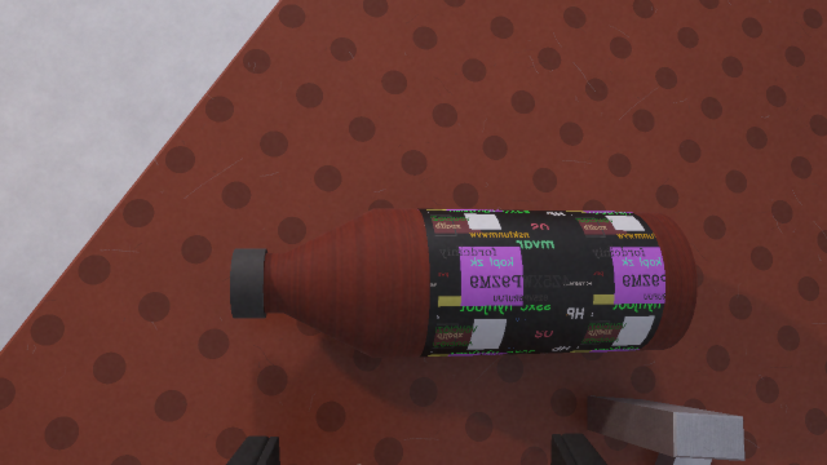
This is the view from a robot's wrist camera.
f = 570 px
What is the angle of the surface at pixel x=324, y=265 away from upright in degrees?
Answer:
60°
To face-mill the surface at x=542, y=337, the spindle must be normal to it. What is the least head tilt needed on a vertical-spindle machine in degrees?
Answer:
53°
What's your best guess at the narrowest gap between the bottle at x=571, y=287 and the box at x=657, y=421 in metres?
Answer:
0.023 metres
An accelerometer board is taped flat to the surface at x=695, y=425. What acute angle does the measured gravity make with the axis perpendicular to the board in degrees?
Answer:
0°
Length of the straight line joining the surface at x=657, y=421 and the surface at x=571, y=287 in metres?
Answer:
0.065 metres
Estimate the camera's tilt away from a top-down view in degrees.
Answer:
14°
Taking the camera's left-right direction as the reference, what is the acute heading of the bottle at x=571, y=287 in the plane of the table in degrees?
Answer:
1°
